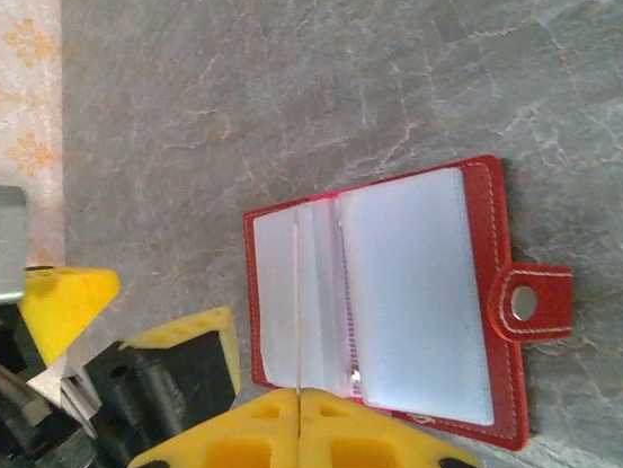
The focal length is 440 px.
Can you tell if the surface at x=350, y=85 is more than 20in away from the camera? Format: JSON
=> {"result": false}
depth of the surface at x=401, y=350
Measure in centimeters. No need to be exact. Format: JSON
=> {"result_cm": 18}
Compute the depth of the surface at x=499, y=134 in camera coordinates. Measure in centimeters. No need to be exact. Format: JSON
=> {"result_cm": 16}
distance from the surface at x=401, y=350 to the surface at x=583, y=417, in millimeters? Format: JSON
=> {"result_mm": 63}
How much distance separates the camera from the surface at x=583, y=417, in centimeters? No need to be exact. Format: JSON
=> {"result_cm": 14}
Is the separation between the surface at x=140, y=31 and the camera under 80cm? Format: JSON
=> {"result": true}
